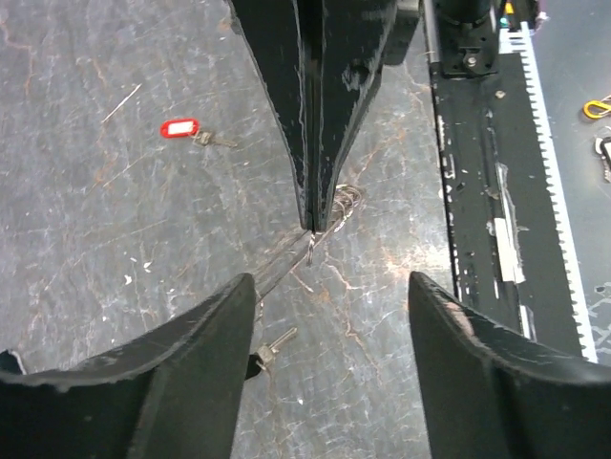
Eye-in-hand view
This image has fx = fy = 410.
The black base rail at (476, 191) sits 0.45 m from the camera.
Seen from the camera, the yellow hook at (603, 106) lies at a depth of 0.46 m.
Looking through the camera, the black-headed key at (272, 345) is about 0.42 m away.
The distance separating the black-headed key at (272, 345) and the yellow hook at (603, 106) is roughly 0.46 m.
The red-headed key at (180, 127) is at a depth of 0.51 m.
